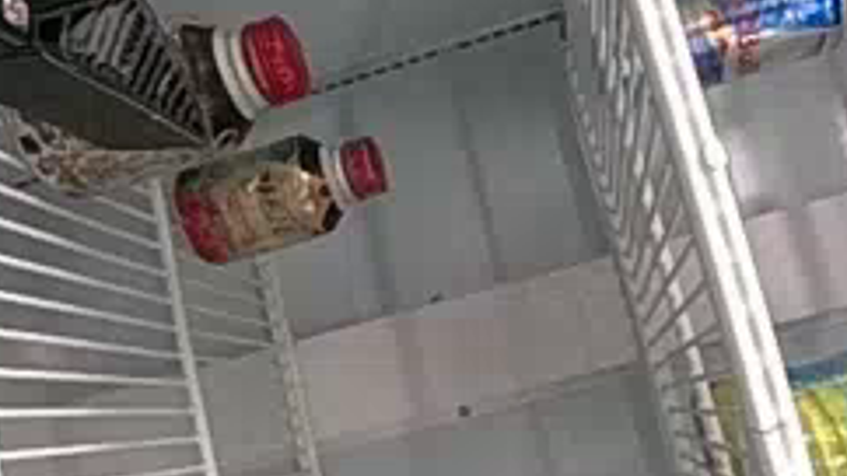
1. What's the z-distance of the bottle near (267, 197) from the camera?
roughly 463 millimetres
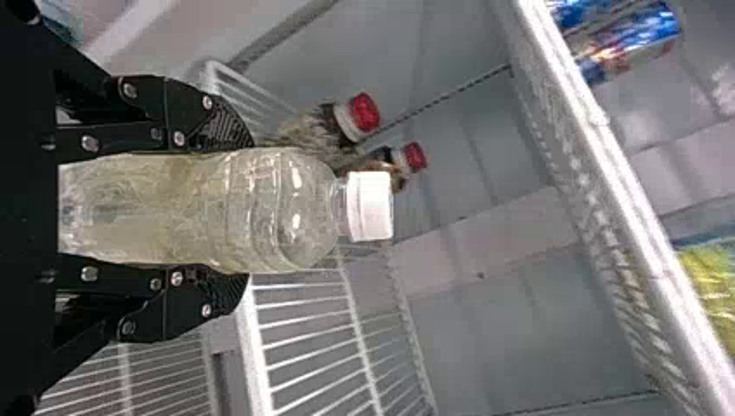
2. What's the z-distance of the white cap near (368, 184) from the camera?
roughly 158 millimetres
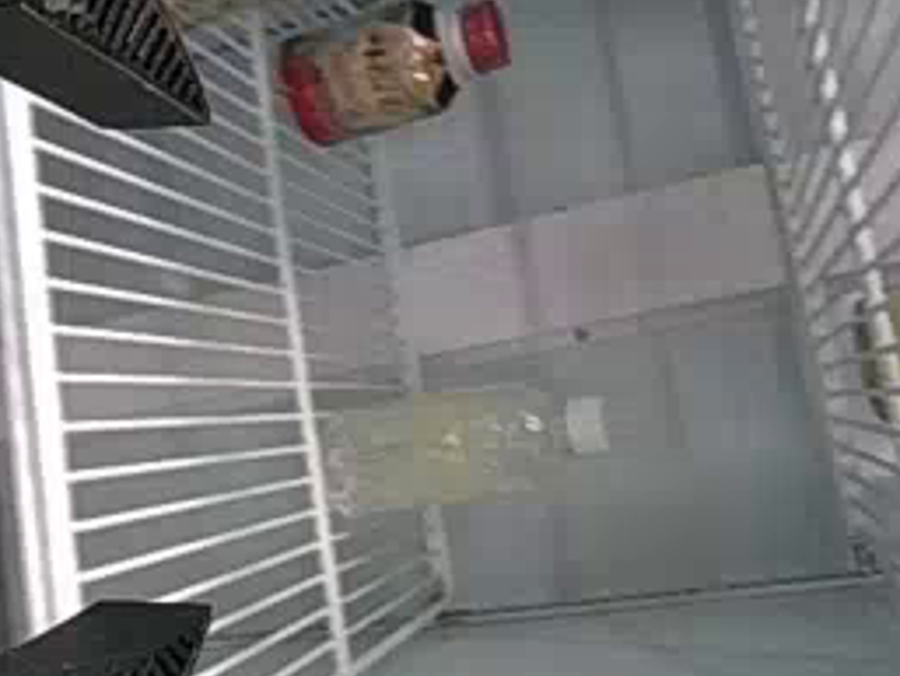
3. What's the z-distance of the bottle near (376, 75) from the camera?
roughly 417 millimetres
